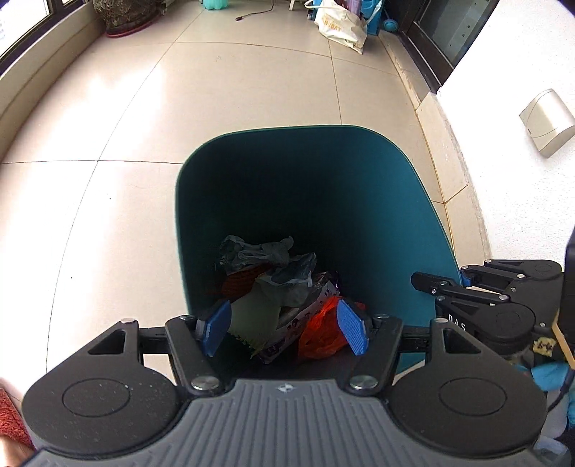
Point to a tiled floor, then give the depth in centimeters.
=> x=107, y=223, 45.7 centimetres
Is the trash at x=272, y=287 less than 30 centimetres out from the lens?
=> no
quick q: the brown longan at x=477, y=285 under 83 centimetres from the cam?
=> brown longan not found
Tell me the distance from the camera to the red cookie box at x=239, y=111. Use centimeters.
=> not in this picture
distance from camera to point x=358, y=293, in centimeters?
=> 39.7 centimetres
